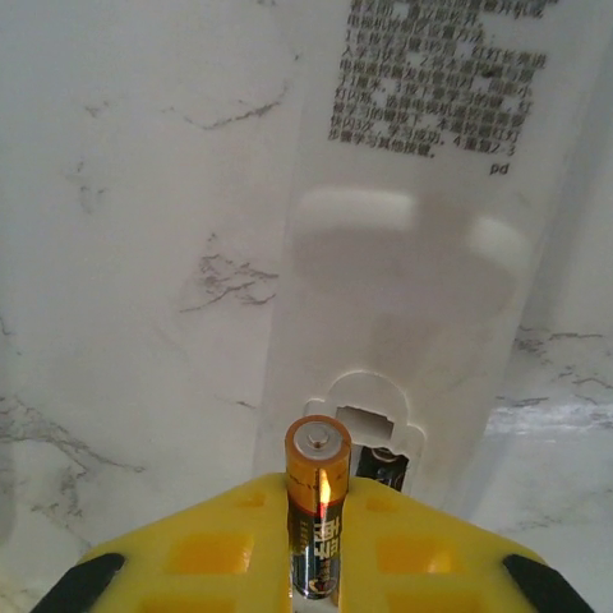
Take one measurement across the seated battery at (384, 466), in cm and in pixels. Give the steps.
True span ≈ 1.0 cm
Opposite edges: (359, 457), (405, 474)
Span in pixels = √((405 - 359)² + (474 - 457)²) = 49 px
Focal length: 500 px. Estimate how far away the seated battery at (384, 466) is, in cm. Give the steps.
Distance = focal length · true span / span in pixels = 500 · 1.0 / 49 = 10.2 cm
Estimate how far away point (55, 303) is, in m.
0.141
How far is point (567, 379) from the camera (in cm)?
10.9
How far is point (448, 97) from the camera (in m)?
0.082
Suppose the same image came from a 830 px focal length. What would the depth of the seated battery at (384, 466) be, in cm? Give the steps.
Distance = focal length · true span / span in pixels = 830 · 1.0 / 49 = 16.9 cm
